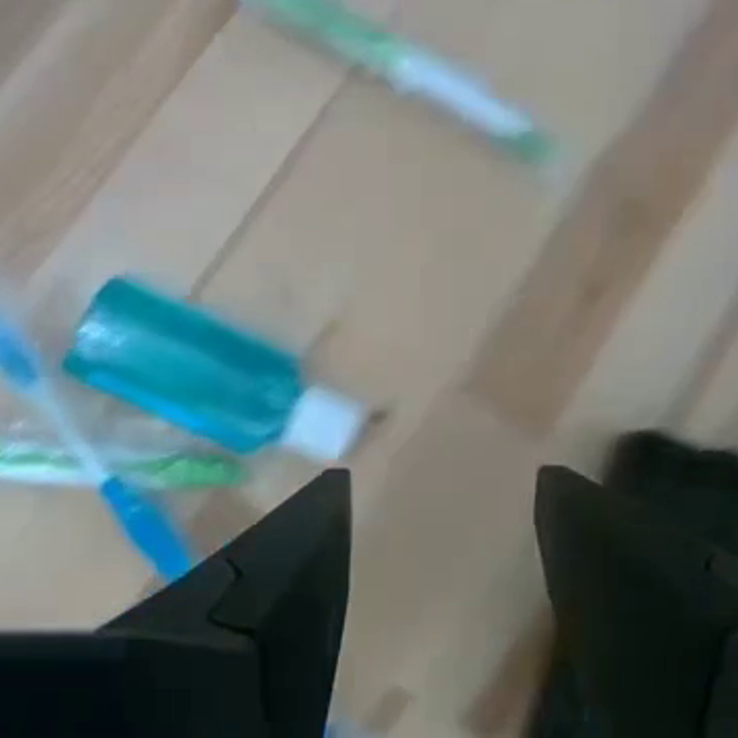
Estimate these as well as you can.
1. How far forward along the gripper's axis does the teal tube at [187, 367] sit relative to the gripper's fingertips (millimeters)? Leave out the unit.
97
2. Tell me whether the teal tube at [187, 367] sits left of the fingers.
Yes.
